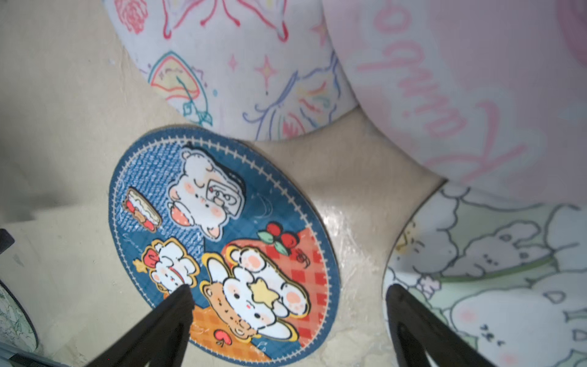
The depth of the point at (x=208, y=45) is 4 in.
Straight-line distance, the point at (x=260, y=275) to the point at (x=464, y=303): 4 in.
The point at (x=521, y=143) and the point at (x=365, y=317) are 4 in apart.
The actual distance between the point at (x=492, y=342) and the point at (x=494, y=306) is close to 1 in.
From where the picture was taken, the point at (x=260, y=275) is about 5 in away.
The distance between the lens and the point at (x=365, y=317) is 5 in.
